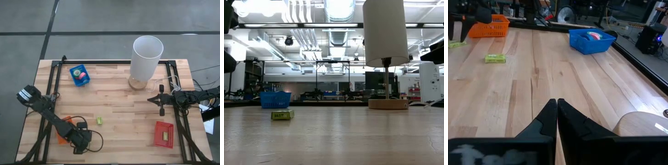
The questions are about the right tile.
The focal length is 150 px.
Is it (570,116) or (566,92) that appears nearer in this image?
(570,116)

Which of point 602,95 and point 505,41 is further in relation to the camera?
point 505,41

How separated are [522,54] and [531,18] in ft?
0.946

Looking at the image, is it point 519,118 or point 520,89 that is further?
point 520,89

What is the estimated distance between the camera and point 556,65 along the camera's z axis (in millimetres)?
440

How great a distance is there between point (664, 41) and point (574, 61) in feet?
1.050

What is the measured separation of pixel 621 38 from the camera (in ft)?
12.414

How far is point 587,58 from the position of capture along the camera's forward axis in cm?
51.5

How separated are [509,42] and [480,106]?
31.5cm

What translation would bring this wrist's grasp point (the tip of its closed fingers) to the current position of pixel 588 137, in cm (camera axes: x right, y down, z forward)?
(1.0, 0.3, -5.2)

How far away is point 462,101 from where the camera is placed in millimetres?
263

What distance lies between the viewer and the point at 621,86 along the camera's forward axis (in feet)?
1.339

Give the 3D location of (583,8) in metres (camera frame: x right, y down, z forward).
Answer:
(0.644, -1.908, 3.861)

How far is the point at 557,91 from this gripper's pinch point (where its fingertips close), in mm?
230

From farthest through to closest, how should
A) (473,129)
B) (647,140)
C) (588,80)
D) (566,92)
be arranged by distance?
(588,80) > (566,92) > (473,129) > (647,140)

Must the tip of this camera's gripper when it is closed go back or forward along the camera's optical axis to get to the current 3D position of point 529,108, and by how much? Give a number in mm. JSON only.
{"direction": "forward", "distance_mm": 172}

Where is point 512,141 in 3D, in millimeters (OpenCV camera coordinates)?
(-11, 14, 34)

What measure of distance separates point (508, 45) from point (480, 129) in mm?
342

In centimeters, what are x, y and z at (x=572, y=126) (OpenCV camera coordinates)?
(0.6, 2.0, 6.8)

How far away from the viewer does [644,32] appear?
10.649 ft

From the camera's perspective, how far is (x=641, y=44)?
3309 millimetres

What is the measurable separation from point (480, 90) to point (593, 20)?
13.872 feet

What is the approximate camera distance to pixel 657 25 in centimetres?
319.2

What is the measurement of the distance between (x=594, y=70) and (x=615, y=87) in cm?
8.6

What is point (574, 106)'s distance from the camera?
311 mm

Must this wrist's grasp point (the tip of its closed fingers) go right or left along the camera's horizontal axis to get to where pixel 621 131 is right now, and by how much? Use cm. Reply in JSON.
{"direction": "right", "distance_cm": 9.7}

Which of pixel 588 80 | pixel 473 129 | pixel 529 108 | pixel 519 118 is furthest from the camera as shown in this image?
pixel 588 80
